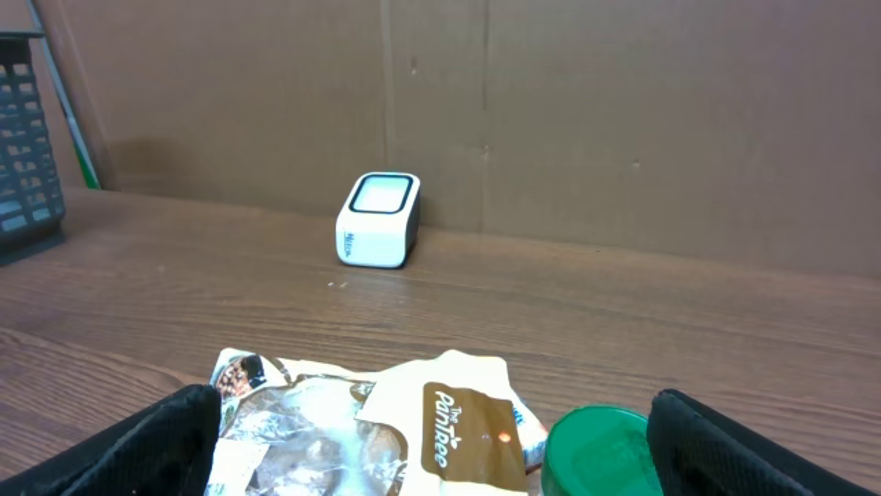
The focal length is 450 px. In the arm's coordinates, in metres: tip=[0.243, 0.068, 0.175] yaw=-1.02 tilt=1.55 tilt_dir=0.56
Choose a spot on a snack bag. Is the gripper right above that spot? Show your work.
Snack bag: at (417, 429)
Spot straight below the gripper: below the picture
Error right in the picture ~ -0.015 m
Error up in the picture ~ 0.129 m
Picture right, in the arm's axes = (cos(yaw), sin(yaw)) = (cos(-1.02), sin(-1.02)) = (0.523, -0.852)
Picture up, in the arm's axes = (-sin(yaw), cos(yaw)) = (0.852, 0.523)
Move = error right * picture right + error up * picture up = -0.015 * (0.523, -0.852) + 0.129 * (0.852, 0.523) = (0.102, 0.080) m
Target = tip + move = (0.243, 0.068) + (0.102, 0.080) = (0.345, 0.148) m
Distance to move = sqrt(0.102**2 + 0.080**2) = 0.130 m
Lined up (within 0.02 m)? 0.130 >= 0.02, so no
